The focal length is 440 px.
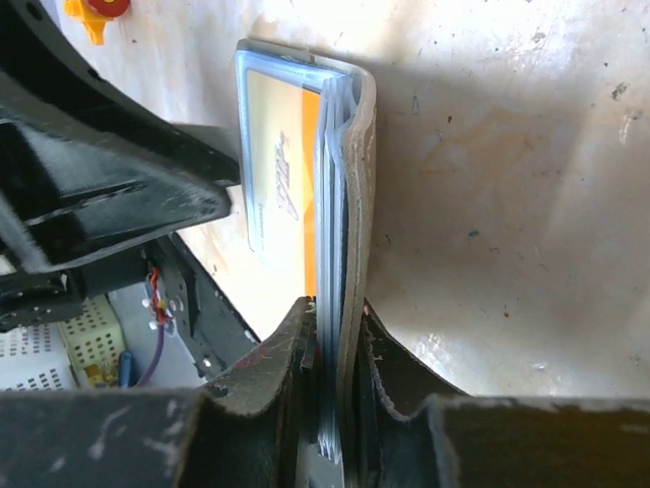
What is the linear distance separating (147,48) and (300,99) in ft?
0.633

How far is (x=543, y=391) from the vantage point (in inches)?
4.64

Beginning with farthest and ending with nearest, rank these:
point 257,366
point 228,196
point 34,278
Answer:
point 34,278 → point 228,196 → point 257,366

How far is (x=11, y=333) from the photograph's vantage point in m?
0.686

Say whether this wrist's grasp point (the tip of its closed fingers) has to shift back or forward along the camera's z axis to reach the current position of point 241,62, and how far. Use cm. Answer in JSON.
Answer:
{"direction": "forward", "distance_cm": 3.4}

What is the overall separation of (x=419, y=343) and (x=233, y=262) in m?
0.156

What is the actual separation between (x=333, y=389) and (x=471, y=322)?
5.2 centimetres

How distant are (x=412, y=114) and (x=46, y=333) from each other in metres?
0.761

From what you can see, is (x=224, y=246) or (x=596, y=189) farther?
(x=224, y=246)

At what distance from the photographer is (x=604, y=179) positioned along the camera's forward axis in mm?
90

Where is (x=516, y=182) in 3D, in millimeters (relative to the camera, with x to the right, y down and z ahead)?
(48, -15, 107)

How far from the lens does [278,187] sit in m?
0.181

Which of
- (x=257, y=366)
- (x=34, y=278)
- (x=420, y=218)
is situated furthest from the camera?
(x=34, y=278)

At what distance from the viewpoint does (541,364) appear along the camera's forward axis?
0.116m

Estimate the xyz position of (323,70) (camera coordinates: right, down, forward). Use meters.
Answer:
(0.000, -0.057, 0.145)

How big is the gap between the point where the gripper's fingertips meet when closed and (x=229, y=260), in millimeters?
150

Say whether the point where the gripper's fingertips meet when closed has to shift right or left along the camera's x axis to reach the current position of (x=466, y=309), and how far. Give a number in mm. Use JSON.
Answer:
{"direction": "right", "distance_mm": 40}

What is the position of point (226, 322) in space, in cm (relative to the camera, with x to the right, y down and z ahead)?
(-7.0, 5.6, 31.8)

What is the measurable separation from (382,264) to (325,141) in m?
0.078

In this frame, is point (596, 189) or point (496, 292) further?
point (496, 292)

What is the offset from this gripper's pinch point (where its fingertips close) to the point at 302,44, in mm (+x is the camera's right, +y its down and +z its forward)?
(-12, -95, 12)

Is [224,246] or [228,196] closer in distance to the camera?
[228,196]

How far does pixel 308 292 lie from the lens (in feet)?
0.623

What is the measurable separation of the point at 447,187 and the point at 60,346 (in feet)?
2.441

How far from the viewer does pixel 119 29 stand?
1.086ft

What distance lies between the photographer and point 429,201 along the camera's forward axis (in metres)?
0.133

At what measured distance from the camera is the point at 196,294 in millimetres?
354
